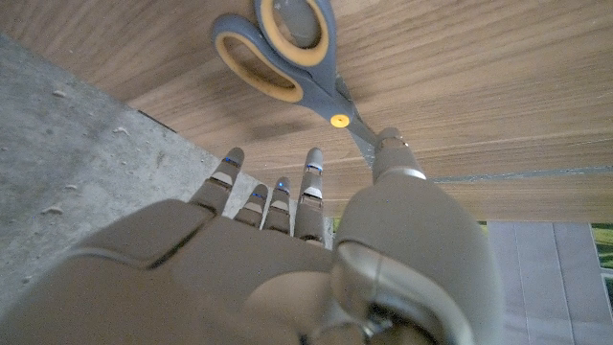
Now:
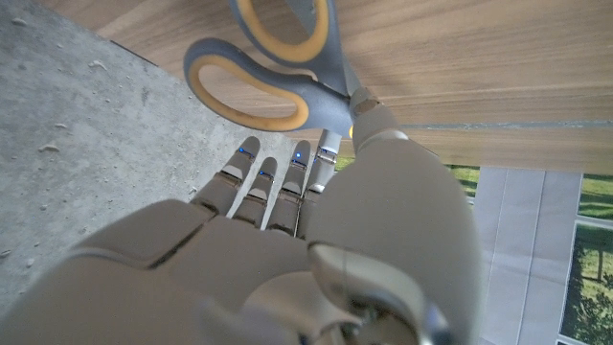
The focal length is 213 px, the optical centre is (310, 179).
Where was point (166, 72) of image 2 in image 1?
[183, 138]
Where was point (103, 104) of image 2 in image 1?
[119, 166]
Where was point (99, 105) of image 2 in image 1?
[114, 167]
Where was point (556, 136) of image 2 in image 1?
[560, 184]
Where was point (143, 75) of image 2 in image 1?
[161, 140]
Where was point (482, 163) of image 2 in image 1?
[489, 217]
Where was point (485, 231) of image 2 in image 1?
[509, 292]
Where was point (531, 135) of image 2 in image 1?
[535, 185]
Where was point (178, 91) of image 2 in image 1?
[192, 155]
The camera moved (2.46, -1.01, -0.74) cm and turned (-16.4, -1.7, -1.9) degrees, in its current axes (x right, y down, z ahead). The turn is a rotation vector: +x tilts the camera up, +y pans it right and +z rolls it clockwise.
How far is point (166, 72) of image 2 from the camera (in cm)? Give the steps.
In image 1: (183, 138)
Lens distortion: small, but non-square pixels can throw off triangulation
Depth ≈ 27.6 cm
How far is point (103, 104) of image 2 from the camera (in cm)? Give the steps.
In image 1: (119, 166)
Lens distortion: small
Corrected for the turn = (119, 166) rotated by (16.4, 1.7, 1.9) degrees = (120, 96)
Disparity in x = 120 - 103 = 17 px
Pixels from centre = 120 - 310 = -190 px
Depth = (focal length * move right - pixels from centre * move ahead) / disparity = (213 * 2.46 - (-190) * (-0.74)) / 17 = (523.98 - 140.6) / 17 = 383.38 / 17 = 22.6 cm
